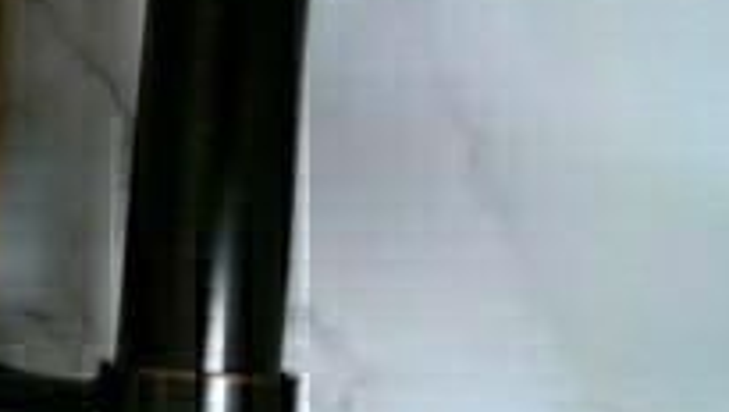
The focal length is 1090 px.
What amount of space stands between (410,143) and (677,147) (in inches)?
2.19

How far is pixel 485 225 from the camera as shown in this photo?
0.229 meters

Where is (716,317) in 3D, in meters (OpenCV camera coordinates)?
(0.071, 0.023, 0.236)

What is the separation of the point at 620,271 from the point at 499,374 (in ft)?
0.108

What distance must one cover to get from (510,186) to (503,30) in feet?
0.107

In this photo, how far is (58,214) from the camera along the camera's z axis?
0.702 ft

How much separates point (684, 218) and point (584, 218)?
0.068 ft

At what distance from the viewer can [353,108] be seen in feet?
0.743

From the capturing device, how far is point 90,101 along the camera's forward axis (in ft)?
0.711

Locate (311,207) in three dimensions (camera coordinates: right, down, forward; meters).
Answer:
(-0.011, 0.000, 0.224)

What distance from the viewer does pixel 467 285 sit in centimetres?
22.8

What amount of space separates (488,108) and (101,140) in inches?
3.15

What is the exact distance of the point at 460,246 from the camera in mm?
228

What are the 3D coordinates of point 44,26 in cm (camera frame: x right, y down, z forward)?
(-6.5, -3.6, 21.6)

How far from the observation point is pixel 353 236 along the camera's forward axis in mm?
225

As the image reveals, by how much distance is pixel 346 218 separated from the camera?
225 millimetres

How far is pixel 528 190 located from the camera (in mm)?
232
